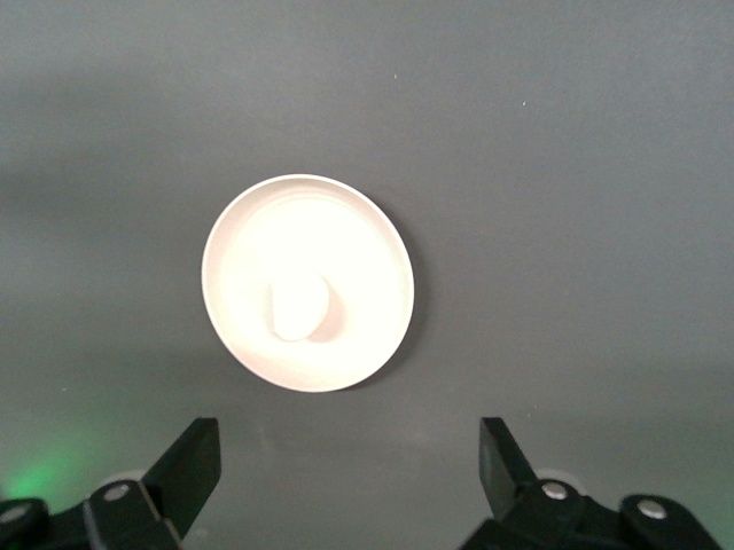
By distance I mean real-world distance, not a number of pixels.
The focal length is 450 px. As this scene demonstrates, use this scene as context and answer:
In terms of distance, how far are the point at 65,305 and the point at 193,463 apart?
17.18 inches

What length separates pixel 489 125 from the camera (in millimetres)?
364

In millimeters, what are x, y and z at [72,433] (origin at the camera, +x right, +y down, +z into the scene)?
(-338, 179, 500)

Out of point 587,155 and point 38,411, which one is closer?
point 587,155

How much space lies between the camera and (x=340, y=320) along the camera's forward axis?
15.98 inches

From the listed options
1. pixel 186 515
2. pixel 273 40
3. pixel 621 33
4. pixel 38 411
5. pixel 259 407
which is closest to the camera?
pixel 186 515

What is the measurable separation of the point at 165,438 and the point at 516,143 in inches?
18.07

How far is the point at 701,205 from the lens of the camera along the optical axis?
0.35 meters

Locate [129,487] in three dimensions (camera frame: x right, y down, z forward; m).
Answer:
(-0.059, 0.052, 0.108)

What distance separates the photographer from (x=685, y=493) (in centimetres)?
38.7

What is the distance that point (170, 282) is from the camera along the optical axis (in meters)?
0.44

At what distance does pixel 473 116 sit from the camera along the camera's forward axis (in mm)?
365

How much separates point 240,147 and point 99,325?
24.8 centimetres

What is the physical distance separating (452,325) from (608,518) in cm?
30.0

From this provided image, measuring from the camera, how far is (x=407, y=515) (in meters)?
0.44

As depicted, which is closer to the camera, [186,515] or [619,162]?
[186,515]

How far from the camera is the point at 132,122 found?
0.42 m

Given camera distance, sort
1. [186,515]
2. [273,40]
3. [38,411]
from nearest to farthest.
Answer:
[186,515] < [273,40] < [38,411]

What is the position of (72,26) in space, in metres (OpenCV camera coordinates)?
(-0.279, -0.235, 0.413)

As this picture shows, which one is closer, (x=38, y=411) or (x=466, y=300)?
(x=466, y=300)

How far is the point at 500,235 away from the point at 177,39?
338mm

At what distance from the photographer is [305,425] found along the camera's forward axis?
1.457ft

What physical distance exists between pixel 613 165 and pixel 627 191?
0.080 feet
